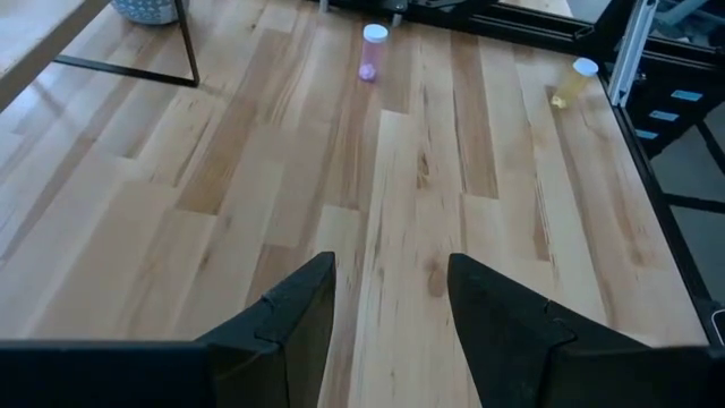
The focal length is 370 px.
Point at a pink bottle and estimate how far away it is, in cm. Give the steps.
Location: (376, 32)
Edges: (369, 81), (377, 24)
Apparent span = sqrt((377 - 369)**2 + (81 - 24)**2) = 58 px
Real span ~ 6.4 cm
Depth = focal length * real span / apparent span = 370 * 6.4 / 58 = 40.8 cm
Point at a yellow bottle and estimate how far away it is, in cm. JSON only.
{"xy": [585, 68], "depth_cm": 43.2}
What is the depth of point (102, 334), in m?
0.255
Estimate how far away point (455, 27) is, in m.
0.539
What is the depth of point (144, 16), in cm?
43.0
